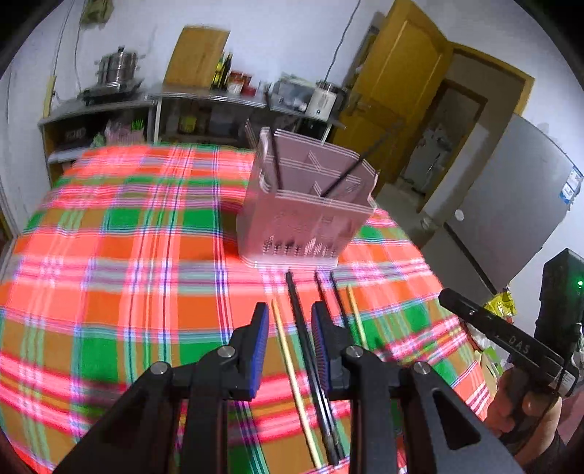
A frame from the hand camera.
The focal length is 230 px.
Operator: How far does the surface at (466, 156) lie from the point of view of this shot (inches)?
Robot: 75.8
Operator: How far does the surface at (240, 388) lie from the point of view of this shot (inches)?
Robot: 2.5
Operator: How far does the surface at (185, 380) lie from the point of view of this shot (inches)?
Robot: 2.5
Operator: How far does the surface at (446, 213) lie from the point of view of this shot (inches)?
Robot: 92.3
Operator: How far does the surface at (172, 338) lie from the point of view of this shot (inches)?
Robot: 7.1
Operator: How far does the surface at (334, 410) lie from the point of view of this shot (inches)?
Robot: 7.0
